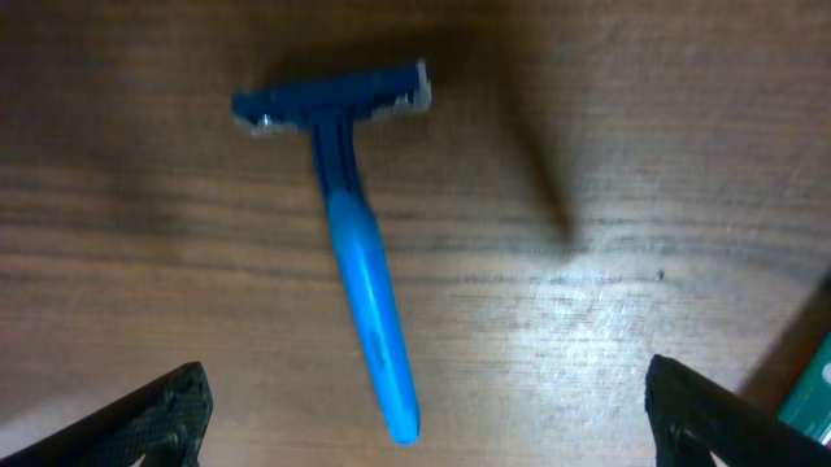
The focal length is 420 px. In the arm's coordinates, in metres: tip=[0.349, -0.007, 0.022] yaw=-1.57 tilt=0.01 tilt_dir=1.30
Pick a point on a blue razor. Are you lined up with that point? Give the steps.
Blue razor: at (318, 105)
Going straight down, the gripper lands at: (413, 303)
Gap right in the image ≈ -0.021 m
Gap up in the image ≈ 0.058 m
Image right, in the arm's axes = (cos(yaw), sin(yaw)) = (cos(-1.57), sin(-1.57)) = (0.001, -1.000)
Image up, in the arm's axes = (-sin(yaw), cos(yaw)) = (1.000, 0.001)
Move = gap right * image right + gap up * image up = -0.021 * (0.001, -1.000) + 0.058 * (1.000, 0.001) = (0.058, 0.021) m
Goal = tip + move = (0.349, -0.007) + (0.058, 0.021) = (0.407, 0.014) m
Length of the move = sqrt(0.058^2 + 0.021^2) = 0.062 m
Lined up (within 0.02 m)? 0.062 >= 0.02, so no
